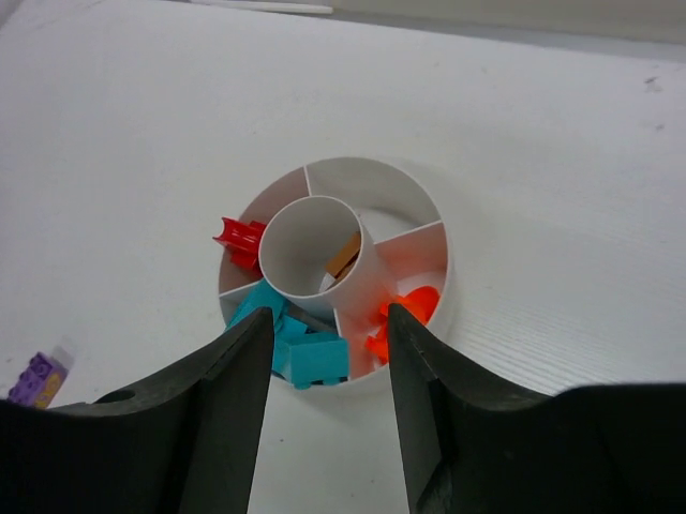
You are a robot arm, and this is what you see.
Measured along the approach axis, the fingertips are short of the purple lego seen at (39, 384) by 80mm.
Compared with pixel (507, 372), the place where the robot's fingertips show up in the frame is higher.
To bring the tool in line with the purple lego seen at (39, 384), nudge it left.
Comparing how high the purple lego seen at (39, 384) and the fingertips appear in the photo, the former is lower.
